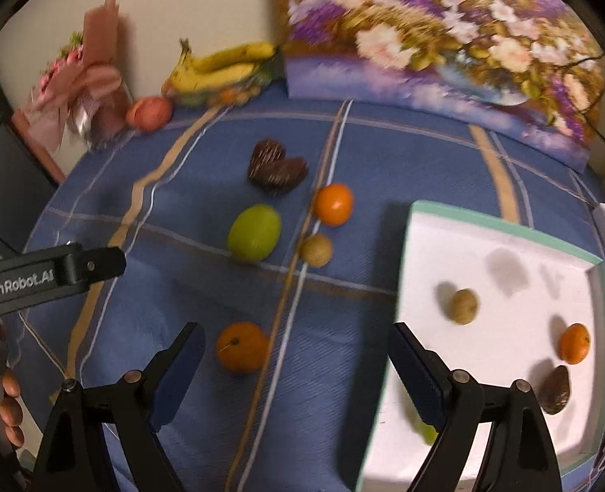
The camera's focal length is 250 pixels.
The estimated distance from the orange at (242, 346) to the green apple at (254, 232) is eight centimetres.
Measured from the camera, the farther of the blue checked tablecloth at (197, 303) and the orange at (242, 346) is the blue checked tablecloth.
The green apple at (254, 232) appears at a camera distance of nineteen centimetres.
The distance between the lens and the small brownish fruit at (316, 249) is nineteen centimetres.
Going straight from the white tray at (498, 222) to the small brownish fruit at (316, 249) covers seventeen centimetres.
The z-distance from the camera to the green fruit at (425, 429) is twelve centimetres.
